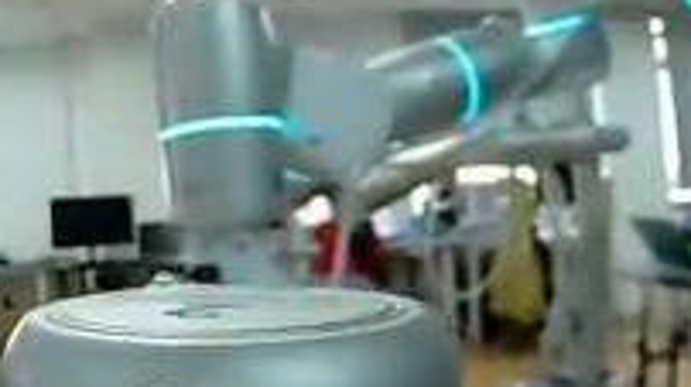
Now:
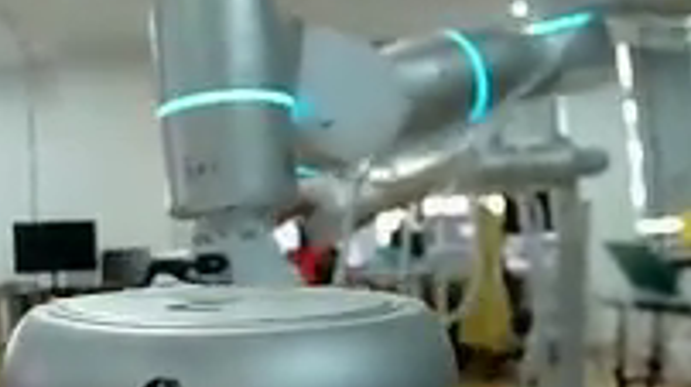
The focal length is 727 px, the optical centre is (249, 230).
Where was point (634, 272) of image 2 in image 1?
[658, 247]
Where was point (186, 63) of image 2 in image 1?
[183, 92]
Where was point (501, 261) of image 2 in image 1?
[531, 232]
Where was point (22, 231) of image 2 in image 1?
[59, 206]
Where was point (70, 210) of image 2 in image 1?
[106, 184]
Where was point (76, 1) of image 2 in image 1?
out of view
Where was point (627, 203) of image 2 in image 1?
[658, 173]
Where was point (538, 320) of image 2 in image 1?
[562, 293]
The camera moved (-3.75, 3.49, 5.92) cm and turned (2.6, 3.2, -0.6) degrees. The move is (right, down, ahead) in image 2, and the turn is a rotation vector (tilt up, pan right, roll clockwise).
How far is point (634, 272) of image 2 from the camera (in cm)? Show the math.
Match in image 1: (658, 247)
Lens distortion: too large to triangulate
Estimated depth ≈ 235.0 cm
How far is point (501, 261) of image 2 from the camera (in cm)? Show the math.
Match in image 1: (531, 232)
Lens distortion: too large to triangulate
Estimated depth ≈ 443.3 cm
